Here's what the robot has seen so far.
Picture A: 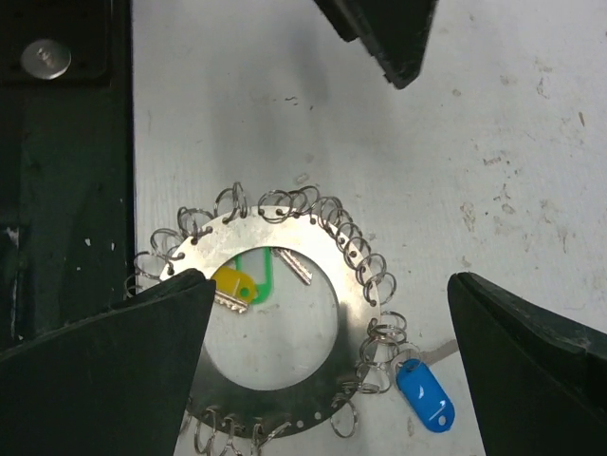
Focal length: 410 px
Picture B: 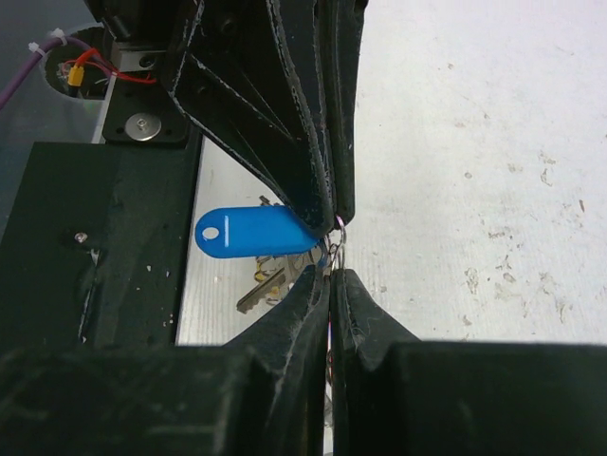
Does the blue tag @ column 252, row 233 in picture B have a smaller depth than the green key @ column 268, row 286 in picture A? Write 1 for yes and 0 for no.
1
